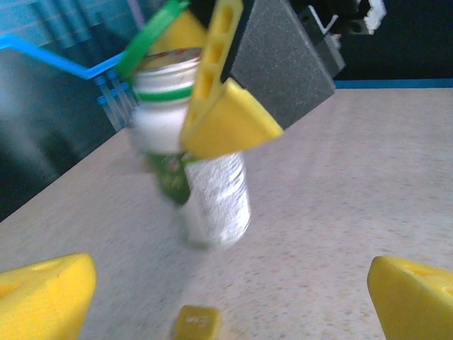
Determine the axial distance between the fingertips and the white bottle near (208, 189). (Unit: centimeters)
Roughly 4.8 cm.
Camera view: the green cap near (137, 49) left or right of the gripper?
Confirmed: left.
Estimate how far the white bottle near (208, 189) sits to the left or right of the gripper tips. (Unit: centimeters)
My estimate is 1.1 cm left.
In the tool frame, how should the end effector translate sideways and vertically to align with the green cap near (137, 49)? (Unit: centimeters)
Shift 3.7 cm left and 6.6 cm up.
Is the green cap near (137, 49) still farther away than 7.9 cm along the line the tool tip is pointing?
No.
